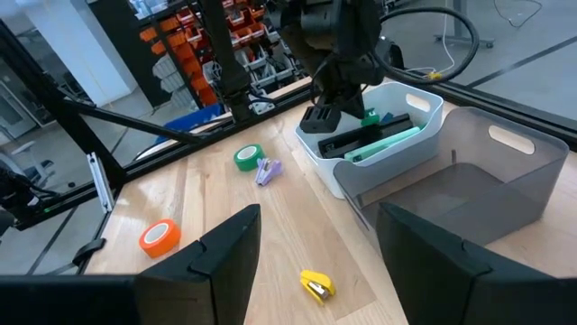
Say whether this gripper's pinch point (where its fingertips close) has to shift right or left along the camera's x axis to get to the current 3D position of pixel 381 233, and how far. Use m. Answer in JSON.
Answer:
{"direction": "right", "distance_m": 0.021}

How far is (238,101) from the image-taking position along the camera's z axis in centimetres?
73.1

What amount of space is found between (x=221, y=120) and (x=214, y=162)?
7.45 inches

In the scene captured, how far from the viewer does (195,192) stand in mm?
590

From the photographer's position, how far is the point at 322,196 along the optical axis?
0.446 meters

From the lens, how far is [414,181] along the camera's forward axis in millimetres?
401

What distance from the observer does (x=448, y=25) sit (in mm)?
3264

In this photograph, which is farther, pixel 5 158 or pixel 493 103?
pixel 5 158

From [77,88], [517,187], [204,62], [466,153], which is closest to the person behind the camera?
[517,187]

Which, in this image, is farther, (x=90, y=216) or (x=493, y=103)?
(x=90, y=216)

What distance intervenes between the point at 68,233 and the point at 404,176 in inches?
120.12

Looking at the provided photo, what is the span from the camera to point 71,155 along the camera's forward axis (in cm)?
344.6

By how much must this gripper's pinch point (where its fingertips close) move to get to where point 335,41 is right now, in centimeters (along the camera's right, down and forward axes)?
(3.6, -14.2, 18.4)

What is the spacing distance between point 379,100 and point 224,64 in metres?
0.351

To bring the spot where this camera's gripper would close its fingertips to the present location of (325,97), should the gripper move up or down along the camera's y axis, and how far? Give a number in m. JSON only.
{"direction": "up", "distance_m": 0.113}

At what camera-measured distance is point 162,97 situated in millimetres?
4305

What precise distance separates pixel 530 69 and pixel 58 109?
275.6 cm

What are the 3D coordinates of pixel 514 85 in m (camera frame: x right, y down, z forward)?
(1.576, -0.553, 2.032)

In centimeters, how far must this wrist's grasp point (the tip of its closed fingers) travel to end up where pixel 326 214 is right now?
30.8

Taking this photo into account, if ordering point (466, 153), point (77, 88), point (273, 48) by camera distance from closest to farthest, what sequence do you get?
point (466, 153)
point (273, 48)
point (77, 88)

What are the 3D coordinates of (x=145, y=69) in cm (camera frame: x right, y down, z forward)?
(-203.5, -134.0, 409.9)

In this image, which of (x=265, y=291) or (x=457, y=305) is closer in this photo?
(x=457, y=305)

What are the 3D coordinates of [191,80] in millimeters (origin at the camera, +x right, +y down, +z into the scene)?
(-888, -752, 2633)

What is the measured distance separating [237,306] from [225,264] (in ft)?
0.059

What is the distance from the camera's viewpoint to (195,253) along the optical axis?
0.067 m

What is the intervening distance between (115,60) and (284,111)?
15.767 ft

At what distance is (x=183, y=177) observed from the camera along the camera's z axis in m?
0.665
